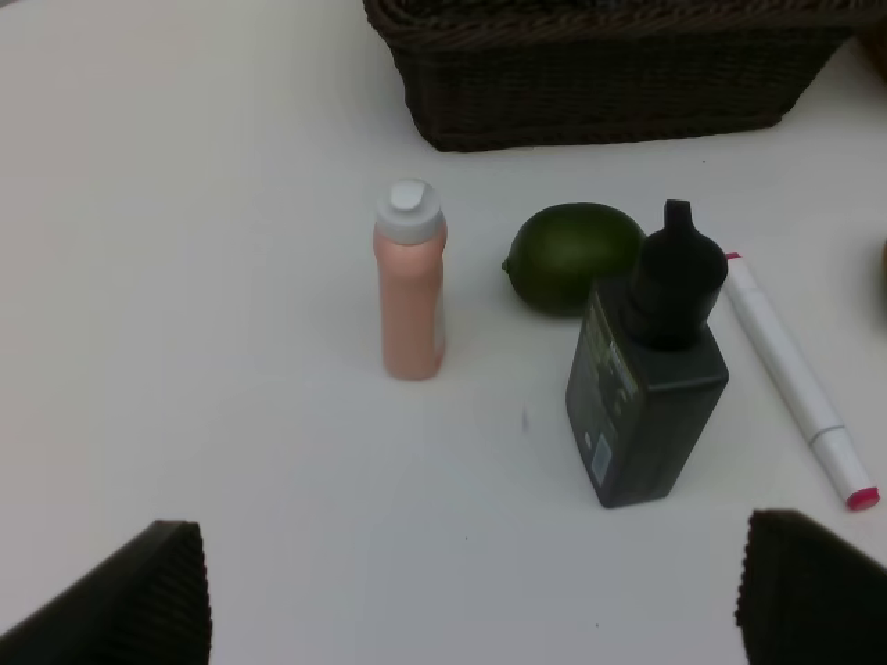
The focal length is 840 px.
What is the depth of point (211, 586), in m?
0.368
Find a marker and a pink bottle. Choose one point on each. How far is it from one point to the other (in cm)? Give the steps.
Marker: at (818, 419), depth ≈ 41.2 cm
Pink bottle: at (410, 225), depth ≈ 35.1 cm
Difference in the image plane ≈ 21.4 cm
Depth difference = 41.2 - 35.1 = 6.1 cm
Distance = √(difference in the image plane² + depth difference²) = √(21.4² + 6.1²) = 22.3 cm
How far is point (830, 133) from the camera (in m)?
0.560
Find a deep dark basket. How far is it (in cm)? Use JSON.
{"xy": [501, 72], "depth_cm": 48.1}
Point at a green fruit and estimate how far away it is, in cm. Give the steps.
Position in the image: (574, 243)
Opposite edges: (521, 298), (616, 211)
Apparent size = √((616 - 521)² + (298 - 211)²) = 129 px
Actual size ≈ 6.7 cm
Distance = focal length · actual size / apparent size = 840 · 6.7 / 129 = 43.6 cm
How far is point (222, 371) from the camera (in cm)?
43.9
